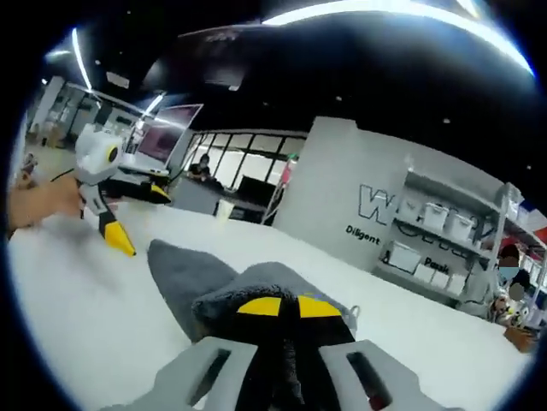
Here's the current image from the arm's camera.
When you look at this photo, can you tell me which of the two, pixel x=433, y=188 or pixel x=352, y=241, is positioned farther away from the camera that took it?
Pixel x=352, y=241, by depth.

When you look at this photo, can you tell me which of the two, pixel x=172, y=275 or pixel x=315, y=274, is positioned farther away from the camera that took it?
Pixel x=315, y=274, by depth.

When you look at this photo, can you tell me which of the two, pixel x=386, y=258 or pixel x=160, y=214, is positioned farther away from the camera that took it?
Pixel x=386, y=258, by depth.

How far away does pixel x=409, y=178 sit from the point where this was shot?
Estimated at 183 centimetres.

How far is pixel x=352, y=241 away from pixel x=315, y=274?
212 centimetres

